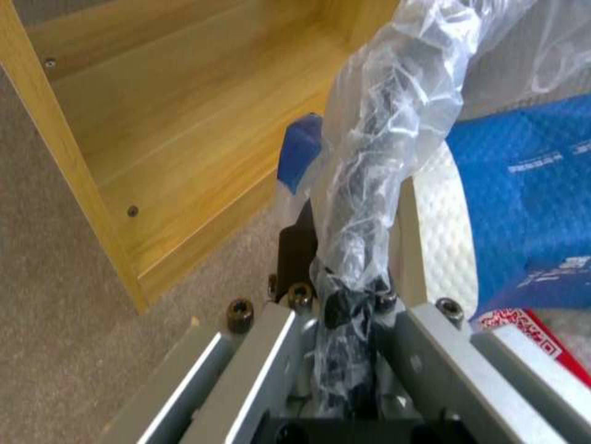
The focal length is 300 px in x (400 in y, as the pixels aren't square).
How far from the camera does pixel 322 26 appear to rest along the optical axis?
2.254ft

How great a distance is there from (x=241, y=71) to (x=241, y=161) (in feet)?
0.514

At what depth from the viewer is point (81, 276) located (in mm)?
444

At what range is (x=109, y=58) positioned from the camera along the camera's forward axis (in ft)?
1.607

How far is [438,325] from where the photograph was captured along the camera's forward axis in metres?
0.082

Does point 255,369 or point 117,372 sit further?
point 117,372

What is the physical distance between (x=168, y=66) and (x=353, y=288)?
1.706 feet

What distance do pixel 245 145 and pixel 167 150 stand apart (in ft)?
0.389

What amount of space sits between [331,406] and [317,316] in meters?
0.022

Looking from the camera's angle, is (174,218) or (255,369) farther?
(174,218)

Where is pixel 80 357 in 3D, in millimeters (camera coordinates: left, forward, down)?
(292, 407, 138)

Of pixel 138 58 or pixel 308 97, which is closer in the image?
pixel 138 58

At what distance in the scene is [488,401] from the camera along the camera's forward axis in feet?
0.207

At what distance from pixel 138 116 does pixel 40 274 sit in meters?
0.222

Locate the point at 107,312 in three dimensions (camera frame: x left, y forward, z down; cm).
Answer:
(27.2, 43.5, 9.9)

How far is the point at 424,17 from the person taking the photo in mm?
112

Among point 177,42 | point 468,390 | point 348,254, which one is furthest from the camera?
point 177,42

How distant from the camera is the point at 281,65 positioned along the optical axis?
1.944 ft

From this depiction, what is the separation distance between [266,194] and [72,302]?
316mm

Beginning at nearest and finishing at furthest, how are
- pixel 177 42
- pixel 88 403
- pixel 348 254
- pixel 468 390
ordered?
pixel 468 390 < pixel 348 254 < pixel 88 403 < pixel 177 42

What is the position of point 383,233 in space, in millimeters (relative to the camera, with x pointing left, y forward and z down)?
(-32, 107, 3)

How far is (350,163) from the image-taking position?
0.109 metres

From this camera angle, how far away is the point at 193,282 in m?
0.481
